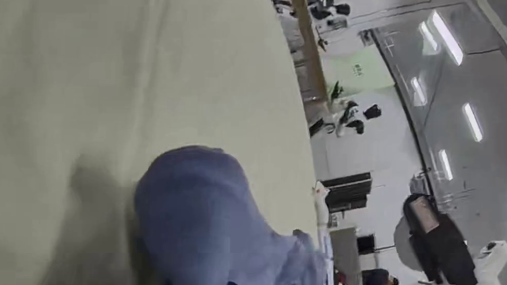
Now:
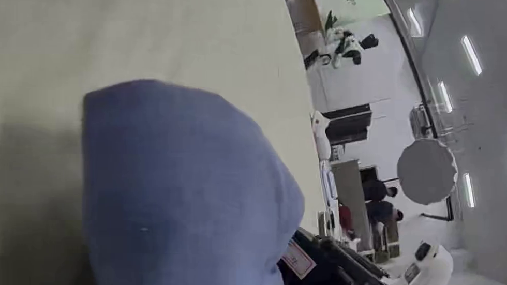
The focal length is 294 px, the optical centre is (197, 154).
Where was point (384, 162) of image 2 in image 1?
[382, 230]
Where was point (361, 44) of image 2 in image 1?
[365, 114]
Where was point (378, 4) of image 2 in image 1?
[384, 75]
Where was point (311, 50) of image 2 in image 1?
[316, 119]
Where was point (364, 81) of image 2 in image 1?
[366, 150]
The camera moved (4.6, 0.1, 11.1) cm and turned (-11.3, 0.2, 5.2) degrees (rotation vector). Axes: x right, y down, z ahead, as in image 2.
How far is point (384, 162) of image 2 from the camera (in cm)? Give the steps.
In image 1: (382, 230)
Lens distortion: too large to triangulate
Depth by eye ≈ 772.8 cm
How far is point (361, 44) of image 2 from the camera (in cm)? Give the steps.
In image 1: (365, 114)
Lens distortion: too large to triangulate
Depth by eye ≈ 358.2 cm
